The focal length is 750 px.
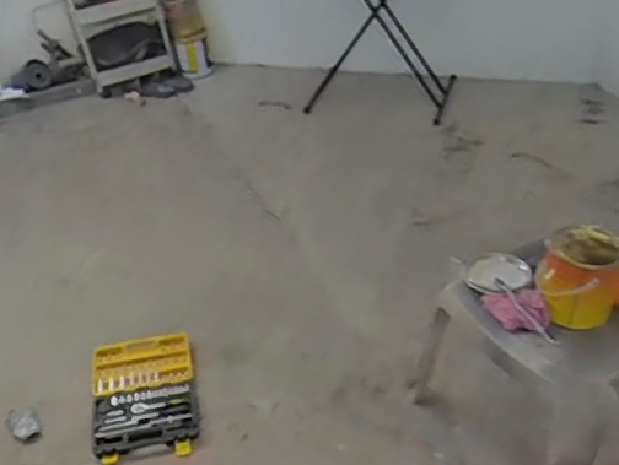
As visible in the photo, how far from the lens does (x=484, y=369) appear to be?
6.722 feet

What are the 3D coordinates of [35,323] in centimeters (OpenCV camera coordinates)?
(-83.8, 27.8, 228.0)

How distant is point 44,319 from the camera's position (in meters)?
2.280

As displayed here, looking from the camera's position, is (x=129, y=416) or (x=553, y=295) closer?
(x=553, y=295)

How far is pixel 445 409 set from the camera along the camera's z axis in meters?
2.039

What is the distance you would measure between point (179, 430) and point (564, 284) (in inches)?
41.75

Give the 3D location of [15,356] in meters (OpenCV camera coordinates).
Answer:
(-0.878, 0.370, 2.227)

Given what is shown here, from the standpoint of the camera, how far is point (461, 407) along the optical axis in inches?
82.62

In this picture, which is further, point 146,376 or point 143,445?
point 146,376

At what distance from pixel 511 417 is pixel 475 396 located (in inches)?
4.32

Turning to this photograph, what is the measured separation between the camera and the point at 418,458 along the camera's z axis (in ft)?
6.039

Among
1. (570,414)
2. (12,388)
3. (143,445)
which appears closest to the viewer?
(570,414)

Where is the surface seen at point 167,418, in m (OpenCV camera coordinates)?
(-0.384, 0.506, 2.021)

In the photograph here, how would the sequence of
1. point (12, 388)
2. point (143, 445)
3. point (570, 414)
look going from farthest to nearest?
point (12, 388) → point (143, 445) → point (570, 414)

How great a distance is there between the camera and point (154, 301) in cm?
232.0

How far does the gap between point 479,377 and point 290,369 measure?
529 millimetres

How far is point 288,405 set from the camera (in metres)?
1.986

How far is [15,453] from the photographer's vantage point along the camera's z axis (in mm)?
2014

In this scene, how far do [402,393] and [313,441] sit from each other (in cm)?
34.8

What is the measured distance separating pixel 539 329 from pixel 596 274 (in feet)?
0.568

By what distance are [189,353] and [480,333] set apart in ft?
3.213

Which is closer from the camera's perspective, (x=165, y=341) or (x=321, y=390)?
(x=321, y=390)

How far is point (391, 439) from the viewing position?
1.897m
